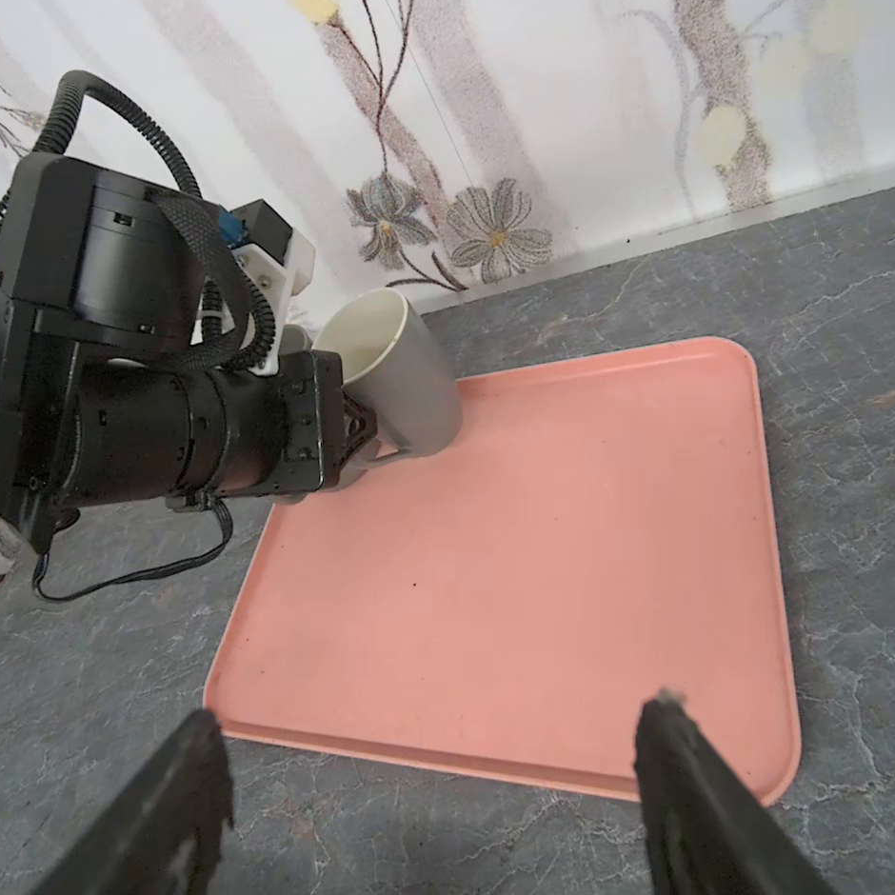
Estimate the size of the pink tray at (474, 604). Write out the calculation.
Actual size ≈ 38.3 cm
Opposite edges: (226, 632), (778, 565)
Apparent size = √((778 − 226)² + (632 − 565)²) = 556 px
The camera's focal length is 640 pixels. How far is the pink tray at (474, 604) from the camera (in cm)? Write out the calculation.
Distance from the camera = focal length × actual size ÷ apparent size = 640 × 38.3 ÷ 556 = 44.1 cm
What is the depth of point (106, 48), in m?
0.56
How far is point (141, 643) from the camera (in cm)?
54.8
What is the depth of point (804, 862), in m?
0.07
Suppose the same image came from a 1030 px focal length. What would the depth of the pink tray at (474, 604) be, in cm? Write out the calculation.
Distance from the camera = focal length × actual size ÷ apparent size = 1030 × 38.3 ÷ 556 = 71.0 cm
